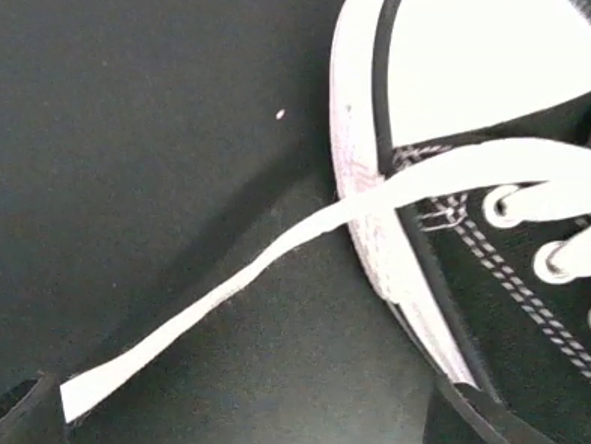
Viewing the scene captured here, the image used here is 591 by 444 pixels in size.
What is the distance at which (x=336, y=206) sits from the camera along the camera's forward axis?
0.140 m

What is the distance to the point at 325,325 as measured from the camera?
0.522ft

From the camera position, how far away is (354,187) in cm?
14.9

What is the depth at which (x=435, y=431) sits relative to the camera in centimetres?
9.5

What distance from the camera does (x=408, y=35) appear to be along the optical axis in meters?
0.139

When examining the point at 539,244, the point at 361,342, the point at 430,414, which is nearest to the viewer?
the point at 430,414

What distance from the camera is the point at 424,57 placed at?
138mm

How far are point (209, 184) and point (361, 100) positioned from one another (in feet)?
0.153

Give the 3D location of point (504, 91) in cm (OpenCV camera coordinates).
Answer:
(4.8, -3.0, 14.0)

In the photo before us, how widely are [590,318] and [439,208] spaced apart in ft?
0.131

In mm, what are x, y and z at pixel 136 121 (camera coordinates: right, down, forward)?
(-44, -28, 158)

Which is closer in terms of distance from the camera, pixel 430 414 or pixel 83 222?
pixel 430 414

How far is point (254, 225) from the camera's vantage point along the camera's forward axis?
160 millimetres

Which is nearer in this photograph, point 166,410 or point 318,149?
point 166,410

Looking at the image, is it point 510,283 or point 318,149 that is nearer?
point 510,283

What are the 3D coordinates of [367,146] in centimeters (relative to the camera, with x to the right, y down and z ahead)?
(1.7, -1.8, 14.2)

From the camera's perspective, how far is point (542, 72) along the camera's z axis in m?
0.144

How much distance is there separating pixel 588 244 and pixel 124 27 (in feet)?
0.423

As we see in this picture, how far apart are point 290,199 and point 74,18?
79 millimetres

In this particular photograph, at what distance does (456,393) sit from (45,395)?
60 millimetres

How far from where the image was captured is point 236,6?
0.171 meters

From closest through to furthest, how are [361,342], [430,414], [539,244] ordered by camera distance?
[430,414] < [539,244] < [361,342]
